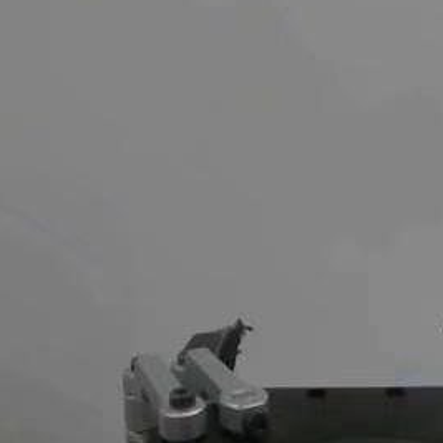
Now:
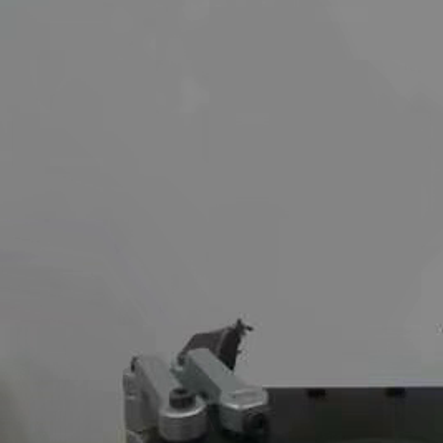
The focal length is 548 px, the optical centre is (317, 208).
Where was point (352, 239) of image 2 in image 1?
[314, 244]
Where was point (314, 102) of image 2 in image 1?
[274, 109]
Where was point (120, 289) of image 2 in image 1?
[83, 296]
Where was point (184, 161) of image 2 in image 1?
[146, 169]
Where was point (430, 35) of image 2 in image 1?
[387, 43]
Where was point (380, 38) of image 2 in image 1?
[338, 46]
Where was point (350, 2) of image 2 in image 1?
[308, 10]
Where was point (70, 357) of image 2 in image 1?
[34, 365]
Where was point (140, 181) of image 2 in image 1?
[101, 189]
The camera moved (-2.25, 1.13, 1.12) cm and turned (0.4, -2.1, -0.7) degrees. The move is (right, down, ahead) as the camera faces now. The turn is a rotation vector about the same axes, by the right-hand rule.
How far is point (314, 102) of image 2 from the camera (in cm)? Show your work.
Same point in image 1: (274, 109)
Lens distortion: small
With the camera's turn undone = (274, 109) rotated by (-0.4, 2.1, 0.7) degrees = (295, 113)
Parallax in x = 295 − 314 = -19 px
Pixels from centre = 295 − 317 = -22 px
Depth = (focal length × move right − pixels from centre × move ahead) ÷ parallax = (548 × (-2.25) − (-22) × 1.12) ÷ (-19) = (-1233 − (-24.64)) ÷ (-19) = -1208.36 ÷ (-19) = 63.6 cm
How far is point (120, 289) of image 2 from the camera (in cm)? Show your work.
Same point in image 1: (83, 296)
Lens distortion: small
With the camera's turn undone = (83, 296) rotated by (-0.4, 2.1, 0.7) degrees = (105, 296)
Parallax in x = 105 − 120 = -15 px
Pixels from centre = 105 − 317 = -212 px
Depth = (focal length × move right − pixels from centre × move ahead) ÷ parallax = (548 × (-2.25) − (-212) × 1.12) ÷ (-15) = (-1233 − (-237.44)) ÷ (-15) = -995.56 ÷ (-15) = 66.4 cm
